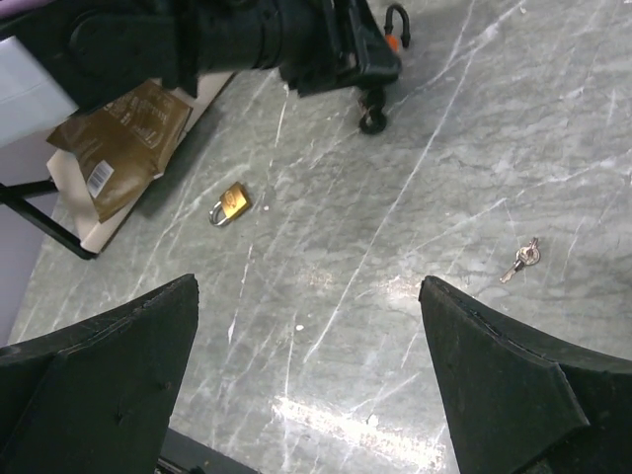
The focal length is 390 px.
- Do you think the point at (581, 40) or the point at (332, 139) is closer to the camera?
- the point at (581, 40)
- Is the point at (462, 42) located more distant from the camera compared to the point at (436, 403)? Answer yes or no.
- yes
- Between the point at (376, 136) and the point at (276, 167), what's the distance?
- 0.124 meters
